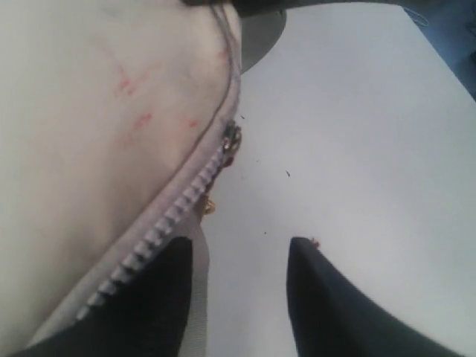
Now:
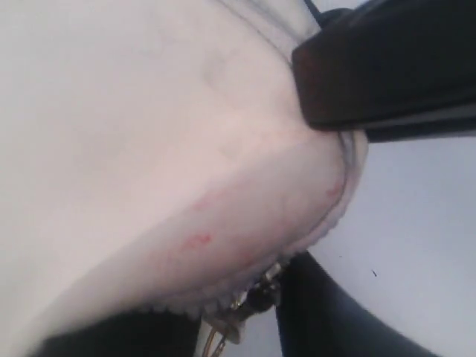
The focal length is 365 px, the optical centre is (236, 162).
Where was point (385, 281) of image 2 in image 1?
[299, 181]
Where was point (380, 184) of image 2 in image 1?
[297, 98]
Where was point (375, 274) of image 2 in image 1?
[290, 176]
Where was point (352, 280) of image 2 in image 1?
[270, 181]
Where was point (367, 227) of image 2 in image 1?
[285, 137]
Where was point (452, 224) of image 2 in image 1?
[360, 131]
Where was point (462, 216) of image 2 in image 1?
[369, 124]
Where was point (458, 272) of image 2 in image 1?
[363, 171]
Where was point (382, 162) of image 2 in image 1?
[300, 78]
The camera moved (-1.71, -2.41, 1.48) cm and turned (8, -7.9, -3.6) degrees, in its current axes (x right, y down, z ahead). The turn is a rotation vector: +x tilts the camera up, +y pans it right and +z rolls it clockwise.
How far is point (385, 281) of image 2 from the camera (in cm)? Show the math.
In image 1: (299, 181)
Lens distortion: small
Without the rotation = (299, 181) rotated by (-8, 7.9, 3.6) degrees = (351, 240)
Parallax in y = 240 − 281 = -41 px
Pixels from centre = 240 − 162 = 78 px
Depth = (focal length × move down − pixels from centre × move ahead) / parallax = (365 × (-2.41) − 78 × 1.48) / (-41) = (-879.65 − 115.44) / (-41) = -995.09 / (-41) = 24.3 cm
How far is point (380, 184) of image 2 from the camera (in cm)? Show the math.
In image 1: (297, 98)
Lens distortion: small
Without the rotation = (297, 98) rotated by (-8, 7.9, 3.6) degrees = (352, 154)
Parallax in y = 154 − 184 = -30 px
Pixels from centre = 154 − 162 = -8 px
Depth = (focal length × move down − pixels from centre × move ahead) / parallax = (365 × (-2.41) − (-8) × 1.48) / (-30) = (-879.65 − (-11.84)) / (-30) = -867.81 / (-30) = 28.9 cm
